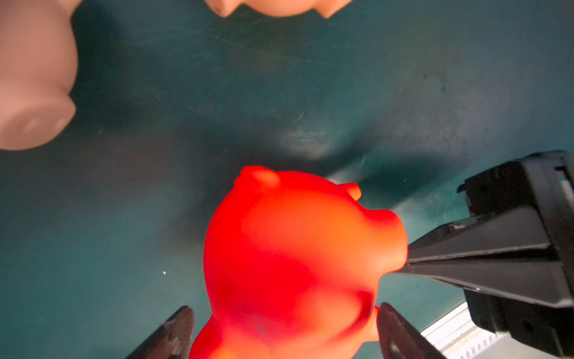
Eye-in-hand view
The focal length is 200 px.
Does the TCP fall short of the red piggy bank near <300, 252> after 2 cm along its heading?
no
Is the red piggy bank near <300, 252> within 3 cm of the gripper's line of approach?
yes
